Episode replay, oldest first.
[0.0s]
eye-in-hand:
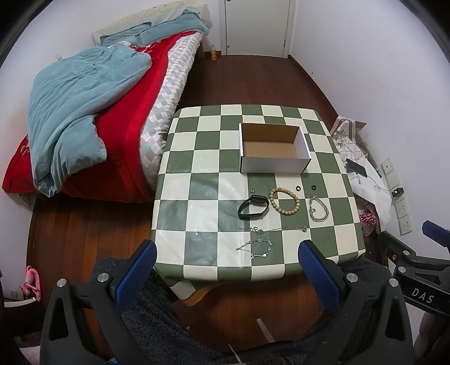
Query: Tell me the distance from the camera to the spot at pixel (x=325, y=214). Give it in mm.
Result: 390
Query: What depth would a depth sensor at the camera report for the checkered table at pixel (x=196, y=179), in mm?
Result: 441
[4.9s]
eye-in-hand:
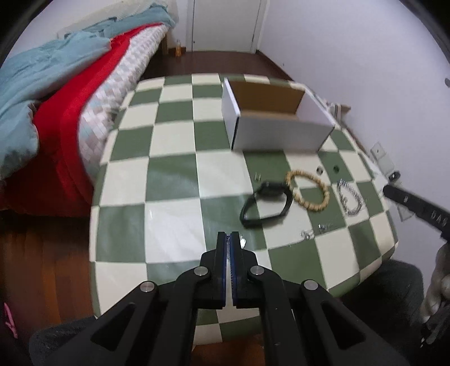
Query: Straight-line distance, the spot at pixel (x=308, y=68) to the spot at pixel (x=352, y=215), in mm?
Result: 1378
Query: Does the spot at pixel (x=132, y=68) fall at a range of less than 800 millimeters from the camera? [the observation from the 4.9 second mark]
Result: yes
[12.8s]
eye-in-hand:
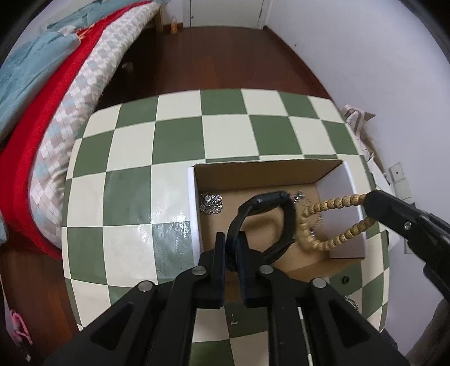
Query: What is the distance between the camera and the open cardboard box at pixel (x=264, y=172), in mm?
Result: 173
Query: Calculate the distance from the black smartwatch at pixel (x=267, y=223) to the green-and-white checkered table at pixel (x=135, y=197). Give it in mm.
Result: 169
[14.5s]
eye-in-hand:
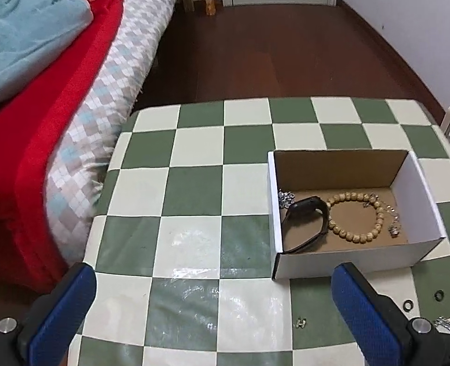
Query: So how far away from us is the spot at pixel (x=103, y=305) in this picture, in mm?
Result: 276
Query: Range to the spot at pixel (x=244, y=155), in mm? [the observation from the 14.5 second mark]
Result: 393
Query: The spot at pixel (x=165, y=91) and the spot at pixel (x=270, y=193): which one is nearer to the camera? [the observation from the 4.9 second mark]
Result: spot at pixel (x=270, y=193)
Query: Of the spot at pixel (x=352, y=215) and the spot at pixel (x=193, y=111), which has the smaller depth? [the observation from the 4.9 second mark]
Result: spot at pixel (x=352, y=215)
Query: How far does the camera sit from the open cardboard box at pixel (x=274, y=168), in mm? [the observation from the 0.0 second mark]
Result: 424
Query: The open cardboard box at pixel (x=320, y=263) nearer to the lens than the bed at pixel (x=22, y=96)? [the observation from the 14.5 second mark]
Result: yes
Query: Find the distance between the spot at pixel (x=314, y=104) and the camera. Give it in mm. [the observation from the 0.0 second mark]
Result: 1281
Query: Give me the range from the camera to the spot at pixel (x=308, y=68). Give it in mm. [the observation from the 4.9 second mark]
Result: 1021
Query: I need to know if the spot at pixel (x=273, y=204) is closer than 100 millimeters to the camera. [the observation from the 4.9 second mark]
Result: no
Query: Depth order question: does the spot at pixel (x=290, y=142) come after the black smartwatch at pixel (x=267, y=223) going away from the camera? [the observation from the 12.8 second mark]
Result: yes
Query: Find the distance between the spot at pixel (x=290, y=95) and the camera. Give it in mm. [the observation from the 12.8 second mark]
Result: 289
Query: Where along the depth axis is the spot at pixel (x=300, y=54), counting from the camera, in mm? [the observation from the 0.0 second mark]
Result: 1439
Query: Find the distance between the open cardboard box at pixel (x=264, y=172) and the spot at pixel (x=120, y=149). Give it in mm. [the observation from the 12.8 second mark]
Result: 206
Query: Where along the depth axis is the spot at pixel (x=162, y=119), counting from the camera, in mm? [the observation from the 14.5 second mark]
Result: 457
